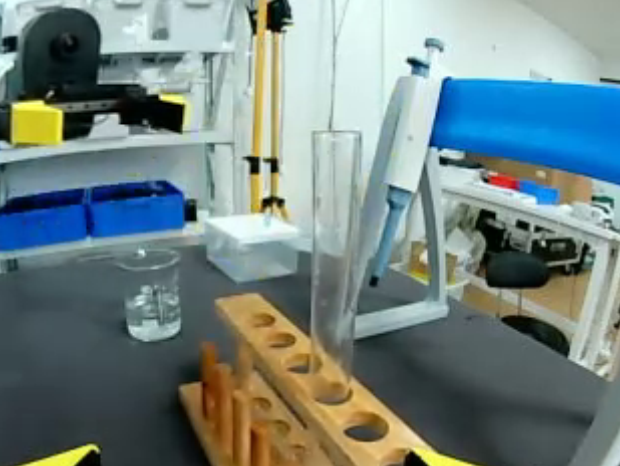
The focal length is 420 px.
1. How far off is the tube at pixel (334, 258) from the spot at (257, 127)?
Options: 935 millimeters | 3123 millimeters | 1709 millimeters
1709 millimeters
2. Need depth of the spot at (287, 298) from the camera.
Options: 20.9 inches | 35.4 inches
20.9 inches
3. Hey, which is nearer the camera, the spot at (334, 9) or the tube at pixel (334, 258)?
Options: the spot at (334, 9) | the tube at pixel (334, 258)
the tube at pixel (334, 258)
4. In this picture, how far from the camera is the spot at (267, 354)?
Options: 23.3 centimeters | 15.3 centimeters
23.3 centimeters
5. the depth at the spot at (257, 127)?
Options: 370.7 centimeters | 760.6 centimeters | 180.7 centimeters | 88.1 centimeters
180.7 centimeters
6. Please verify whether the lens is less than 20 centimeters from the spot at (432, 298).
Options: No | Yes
No
